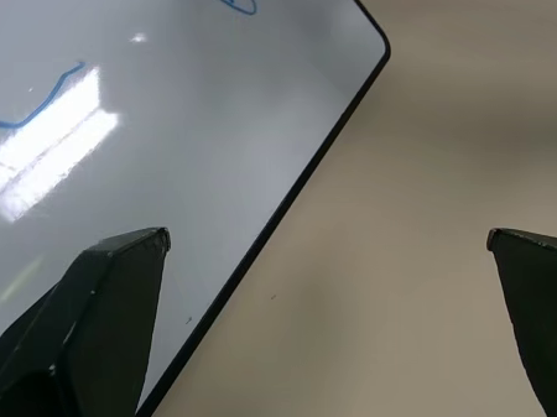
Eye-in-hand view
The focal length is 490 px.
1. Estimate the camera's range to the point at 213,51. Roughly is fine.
0.20 m
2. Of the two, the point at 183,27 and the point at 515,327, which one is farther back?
the point at 183,27
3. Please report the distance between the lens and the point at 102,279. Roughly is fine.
0.07 m
